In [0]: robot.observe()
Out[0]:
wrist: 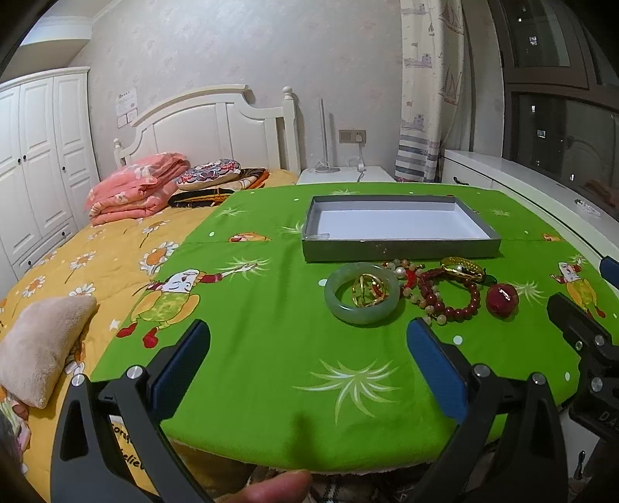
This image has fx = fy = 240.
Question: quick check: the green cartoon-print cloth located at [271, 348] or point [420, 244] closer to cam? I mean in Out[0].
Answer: the green cartoon-print cloth located at [271, 348]

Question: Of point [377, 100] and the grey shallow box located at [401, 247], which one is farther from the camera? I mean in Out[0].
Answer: point [377, 100]

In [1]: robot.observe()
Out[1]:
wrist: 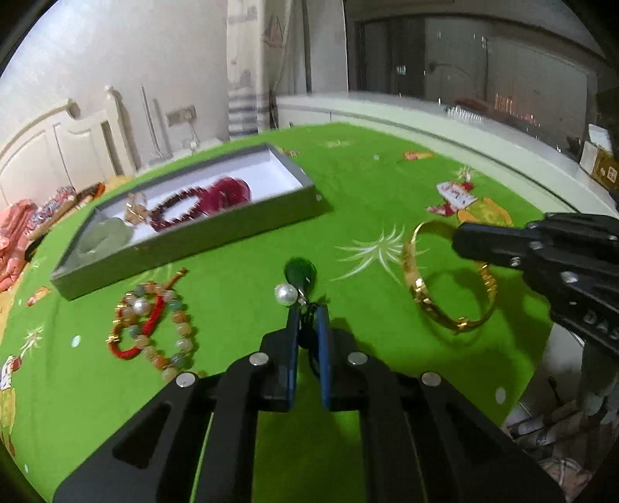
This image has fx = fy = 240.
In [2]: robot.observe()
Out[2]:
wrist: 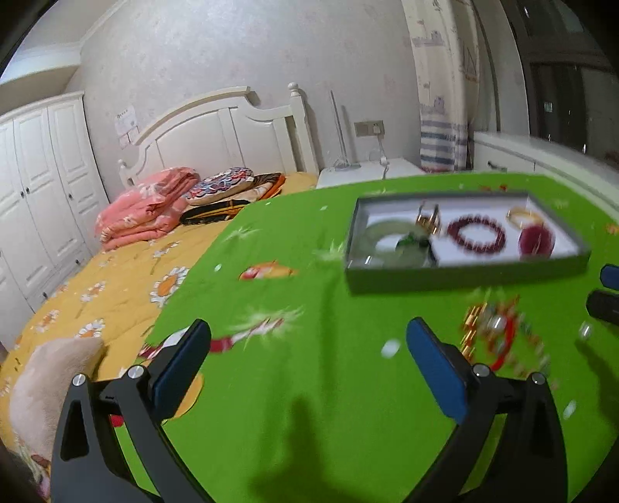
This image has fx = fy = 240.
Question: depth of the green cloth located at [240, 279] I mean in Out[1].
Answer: about 16.7 cm

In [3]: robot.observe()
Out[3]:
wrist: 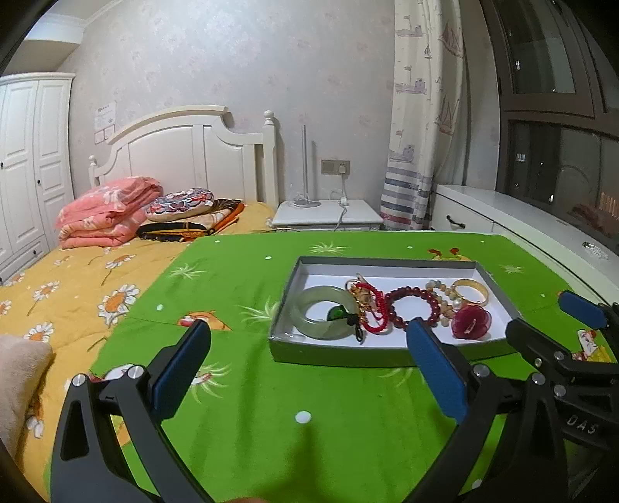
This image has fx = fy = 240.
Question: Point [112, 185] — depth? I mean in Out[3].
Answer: about 102.5 cm

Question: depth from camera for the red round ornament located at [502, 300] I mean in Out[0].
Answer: about 18.8 cm

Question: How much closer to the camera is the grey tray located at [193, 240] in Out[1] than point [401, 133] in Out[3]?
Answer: 83.2 cm

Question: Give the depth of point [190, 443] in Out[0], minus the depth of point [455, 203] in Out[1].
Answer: -10.2 cm

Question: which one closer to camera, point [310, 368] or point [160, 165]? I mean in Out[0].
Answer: point [310, 368]

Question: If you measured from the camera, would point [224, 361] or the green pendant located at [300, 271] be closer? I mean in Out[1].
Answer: point [224, 361]

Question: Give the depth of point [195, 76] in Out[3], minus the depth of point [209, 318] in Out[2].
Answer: 84.8 cm

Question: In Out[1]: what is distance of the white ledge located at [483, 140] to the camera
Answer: about 27.2 cm

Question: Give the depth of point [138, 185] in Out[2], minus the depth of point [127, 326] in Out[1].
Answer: 103.0 cm

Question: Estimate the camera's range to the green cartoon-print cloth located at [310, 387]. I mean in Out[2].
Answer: about 14.8 cm

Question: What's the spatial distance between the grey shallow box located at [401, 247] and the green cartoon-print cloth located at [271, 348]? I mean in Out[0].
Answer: about 19.9 cm

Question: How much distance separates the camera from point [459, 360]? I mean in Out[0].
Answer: about 7.0 cm

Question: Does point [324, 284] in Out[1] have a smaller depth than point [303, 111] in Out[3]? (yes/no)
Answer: yes

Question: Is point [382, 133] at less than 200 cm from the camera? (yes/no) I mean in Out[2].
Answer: yes

